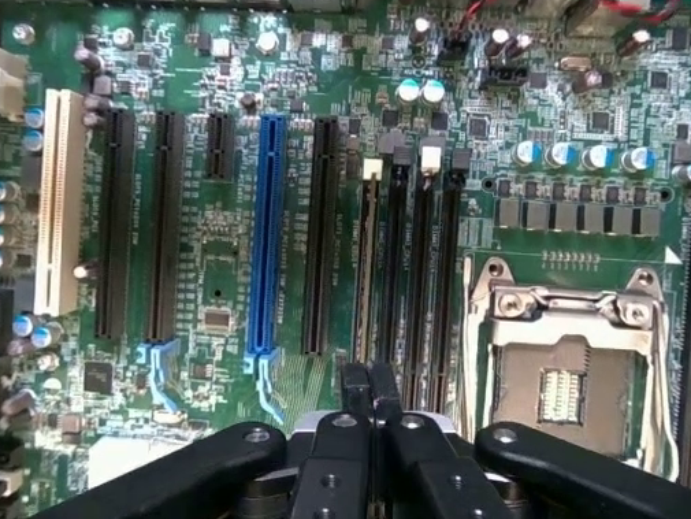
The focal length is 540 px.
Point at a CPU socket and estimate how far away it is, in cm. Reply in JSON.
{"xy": [565, 373], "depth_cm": 20.2}
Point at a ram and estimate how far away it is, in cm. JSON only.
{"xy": [370, 263], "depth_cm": 20.6}
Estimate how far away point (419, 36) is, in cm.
19.8
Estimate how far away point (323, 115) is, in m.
0.209
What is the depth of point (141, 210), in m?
0.214
